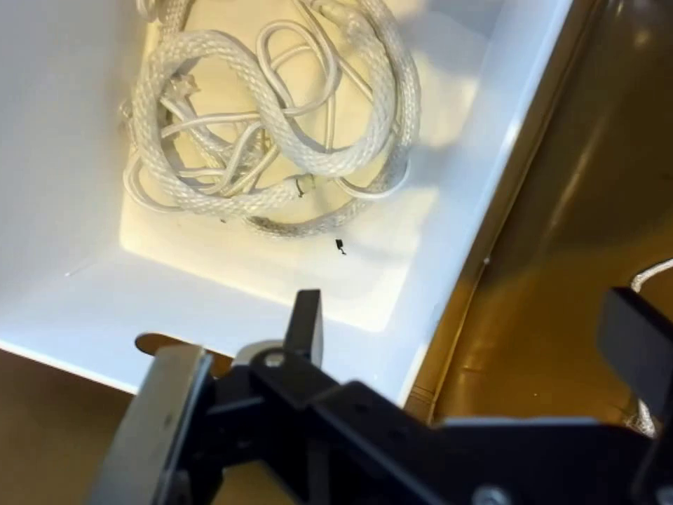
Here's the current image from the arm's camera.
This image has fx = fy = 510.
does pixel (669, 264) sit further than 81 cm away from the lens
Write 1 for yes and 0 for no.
0

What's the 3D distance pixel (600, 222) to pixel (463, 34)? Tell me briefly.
Around 19.4 cm.

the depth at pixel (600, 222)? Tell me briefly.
42.3 cm.

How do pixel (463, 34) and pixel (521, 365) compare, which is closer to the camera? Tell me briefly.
Closer: pixel (463, 34)

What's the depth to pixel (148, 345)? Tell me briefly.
Close to 39.9 cm.

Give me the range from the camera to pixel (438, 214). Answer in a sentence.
That's 42.3 cm.

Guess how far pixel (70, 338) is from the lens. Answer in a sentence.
The camera is 37.9 cm from pixel (70, 338).

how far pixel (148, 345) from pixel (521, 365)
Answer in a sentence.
It comes to 32.5 cm.

